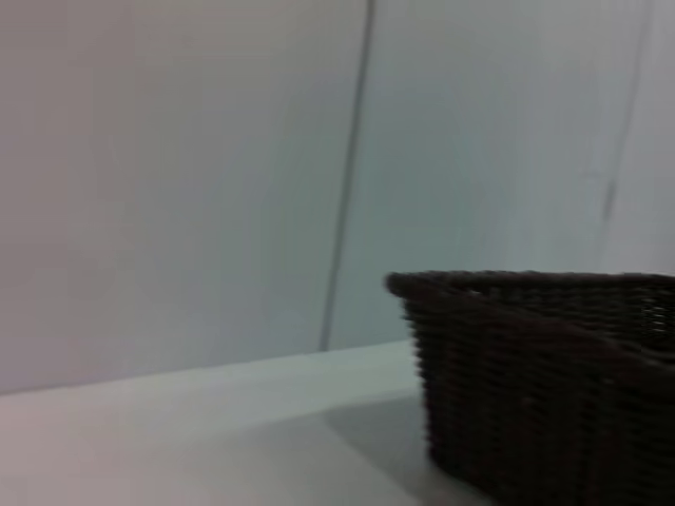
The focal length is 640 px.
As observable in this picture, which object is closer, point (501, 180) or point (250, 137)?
point (250, 137)

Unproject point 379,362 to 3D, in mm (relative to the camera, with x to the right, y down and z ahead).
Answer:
(44, 97, 586)

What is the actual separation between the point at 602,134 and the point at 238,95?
0.450 meters

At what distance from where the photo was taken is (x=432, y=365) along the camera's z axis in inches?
15.76

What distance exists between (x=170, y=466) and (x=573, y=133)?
1.750ft

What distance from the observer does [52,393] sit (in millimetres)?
436

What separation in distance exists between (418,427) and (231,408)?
13.7cm

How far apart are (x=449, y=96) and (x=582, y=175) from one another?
0.766 ft

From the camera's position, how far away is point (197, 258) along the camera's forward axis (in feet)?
1.560

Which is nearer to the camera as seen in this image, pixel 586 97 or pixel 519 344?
pixel 519 344

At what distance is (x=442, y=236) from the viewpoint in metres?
0.622

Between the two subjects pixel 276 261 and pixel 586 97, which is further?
pixel 586 97

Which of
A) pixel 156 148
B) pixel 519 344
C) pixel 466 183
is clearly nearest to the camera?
pixel 519 344

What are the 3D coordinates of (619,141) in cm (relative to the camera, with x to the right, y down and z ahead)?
(33.0, -13.0, 74.1)

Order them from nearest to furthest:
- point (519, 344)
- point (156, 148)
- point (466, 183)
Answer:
1. point (519, 344)
2. point (156, 148)
3. point (466, 183)

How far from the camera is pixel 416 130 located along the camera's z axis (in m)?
0.563

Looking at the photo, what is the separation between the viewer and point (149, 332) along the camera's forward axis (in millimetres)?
470

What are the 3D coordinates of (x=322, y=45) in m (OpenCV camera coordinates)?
(-0.006, -0.158, 0.486)

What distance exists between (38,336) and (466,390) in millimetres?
276

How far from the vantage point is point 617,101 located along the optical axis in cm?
71.6

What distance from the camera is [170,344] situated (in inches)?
19.03

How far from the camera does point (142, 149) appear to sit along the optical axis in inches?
16.88

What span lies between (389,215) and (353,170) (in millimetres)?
62
